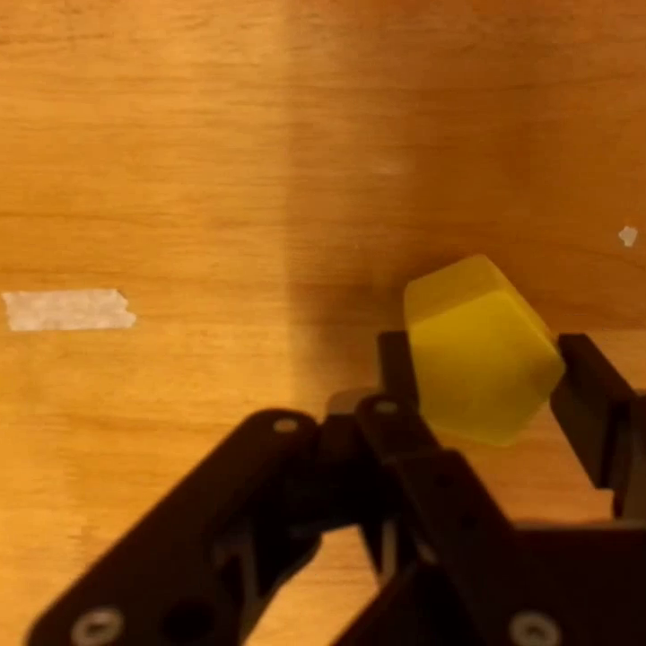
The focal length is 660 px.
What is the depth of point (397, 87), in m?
0.178
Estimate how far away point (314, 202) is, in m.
0.189
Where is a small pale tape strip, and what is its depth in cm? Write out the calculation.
Pixel: (71, 308)
Edge pixels: (6, 312), (125, 308)
Size in pixels = sqrt((125 - 6)^2 + (312 - 308)^2) = 119 px
True size ≈ 4.0 cm
Distance = focal length * true size / size in pixels = 660 * 4.0 / 119 = 22.2 cm
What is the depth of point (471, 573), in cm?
7.7
